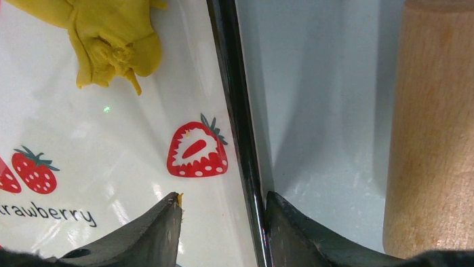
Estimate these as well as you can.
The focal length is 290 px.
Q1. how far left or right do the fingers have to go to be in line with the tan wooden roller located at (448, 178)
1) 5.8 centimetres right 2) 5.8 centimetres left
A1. 1)

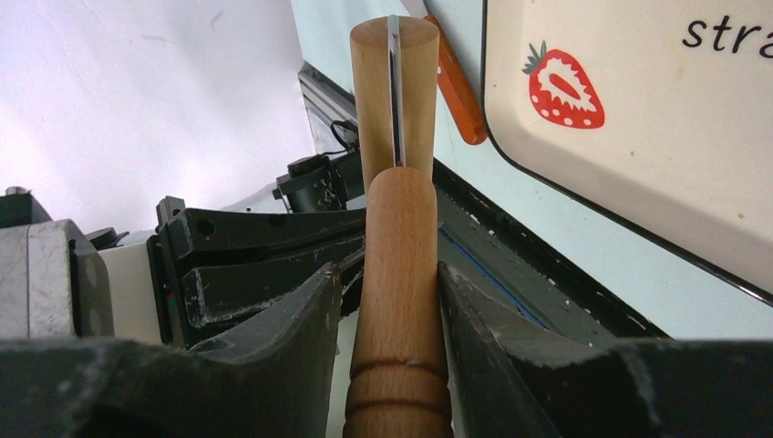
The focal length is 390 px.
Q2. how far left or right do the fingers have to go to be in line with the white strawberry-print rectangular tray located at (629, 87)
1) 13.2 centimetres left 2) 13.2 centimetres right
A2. 2)

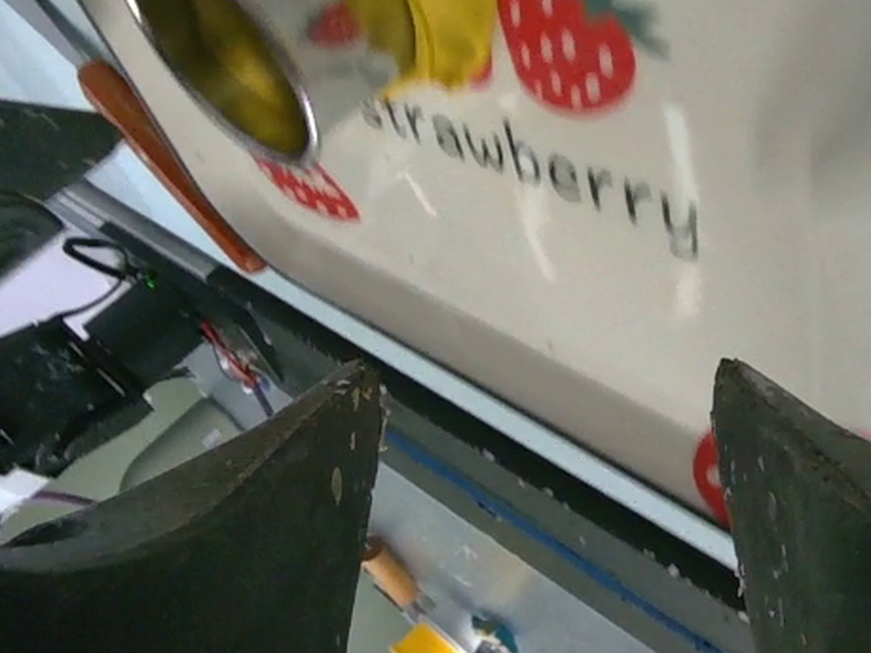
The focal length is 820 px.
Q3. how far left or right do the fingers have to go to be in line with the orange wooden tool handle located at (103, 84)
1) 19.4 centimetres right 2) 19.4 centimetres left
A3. 2)

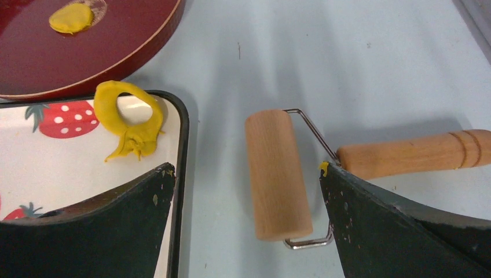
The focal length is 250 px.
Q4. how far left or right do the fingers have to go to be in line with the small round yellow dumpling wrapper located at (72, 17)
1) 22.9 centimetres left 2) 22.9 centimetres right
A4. 1)

